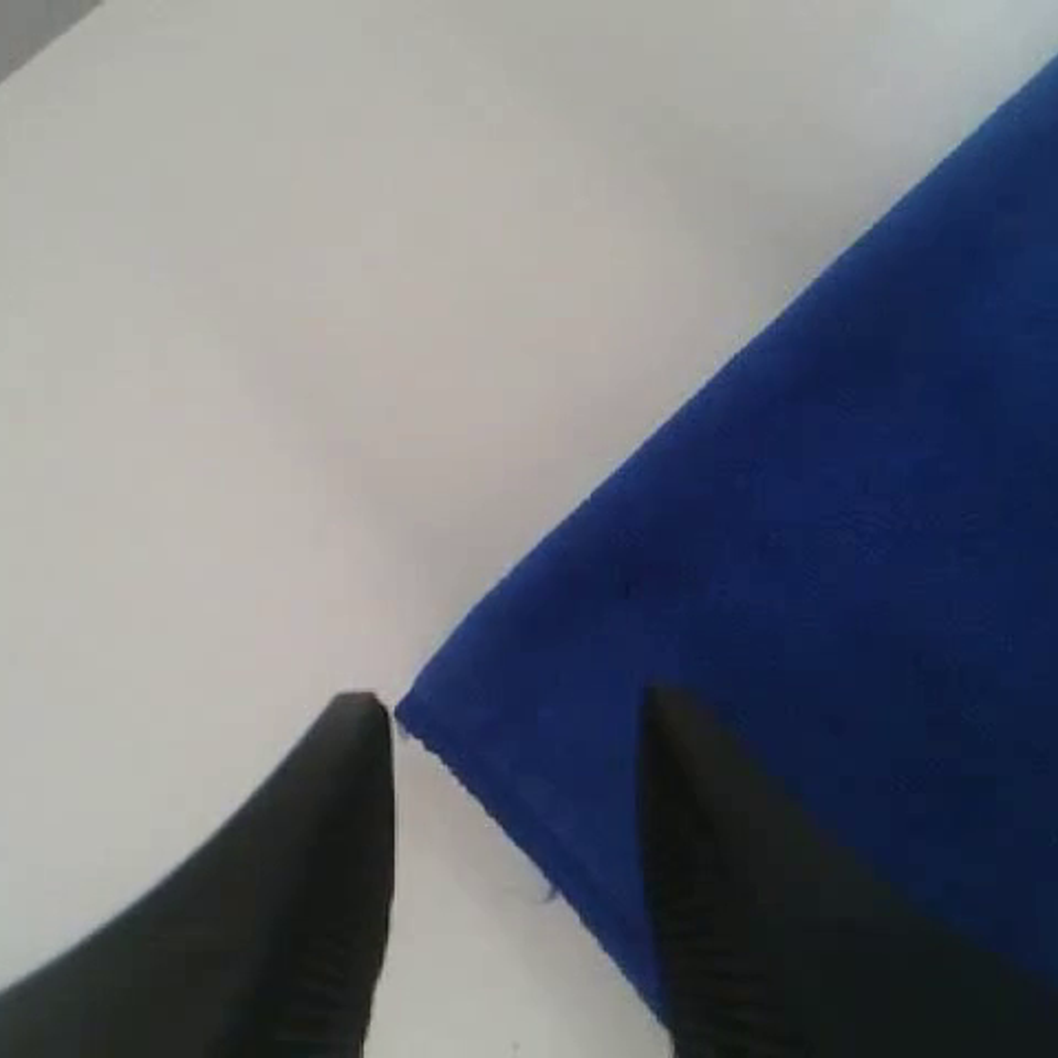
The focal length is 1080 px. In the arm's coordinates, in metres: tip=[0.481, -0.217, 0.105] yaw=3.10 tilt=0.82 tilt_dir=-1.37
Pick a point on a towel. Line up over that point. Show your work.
Towel: pixel (900, 530)
Spot straight below the gripper: (622, 847)
Error right in the picture ≈ 0.053 m
Error up in the picture ≈ 0.052 m
Picture right, in the arm's axes = (cos(yaw), sin(yaw)) = (cos(3.10), sin(3.10)) = (-0.999, 0.042)
Picture up, in the arm's axes = (-sin(yaw), cos(yaw)) = (-0.042, -0.999)
Move = error right × picture right + error up × picture up = 0.053 × (-0.999, 0.042) + 0.052 × (-0.042, -0.999) = (-0.055, -0.050) m
Target = tip + move = (0.481, -0.217) + (-0.055, -0.050) = (0.426, -0.267) m
Length of the move = √((-0.055)² + (-0.050)²) = 0.074 m
Lined up before the move (within 0.02 m)? 0.074 ≥ 0.02, so no
